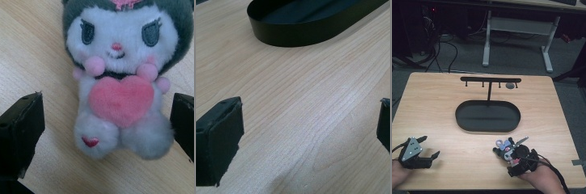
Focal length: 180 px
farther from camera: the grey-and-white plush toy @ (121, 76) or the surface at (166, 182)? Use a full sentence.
In this photo, of the grey-and-white plush toy @ (121, 76) and the surface at (166, 182), the more distant one is the surface at (166, 182).
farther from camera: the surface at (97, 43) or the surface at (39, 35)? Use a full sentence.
In this photo, of the surface at (97, 43) and the surface at (39, 35), the more distant one is the surface at (39, 35).
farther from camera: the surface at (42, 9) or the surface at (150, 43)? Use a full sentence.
In this photo, of the surface at (42, 9) and the surface at (150, 43), the more distant one is the surface at (42, 9).
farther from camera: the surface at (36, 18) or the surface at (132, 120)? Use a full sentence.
In this photo, of the surface at (36, 18) and the surface at (132, 120), the more distant one is the surface at (36, 18).
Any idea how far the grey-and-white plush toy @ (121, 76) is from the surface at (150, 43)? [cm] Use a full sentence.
The real-world distance between the grey-and-white plush toy @ (121, 76) and the surface at (150, 43) is approximately 2.1 centimetres.
